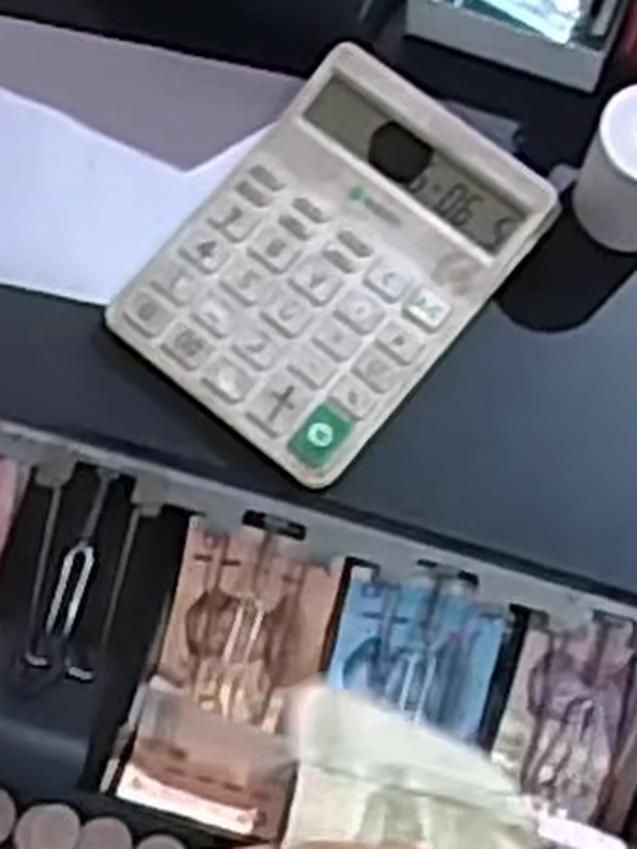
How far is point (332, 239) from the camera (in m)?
0.56
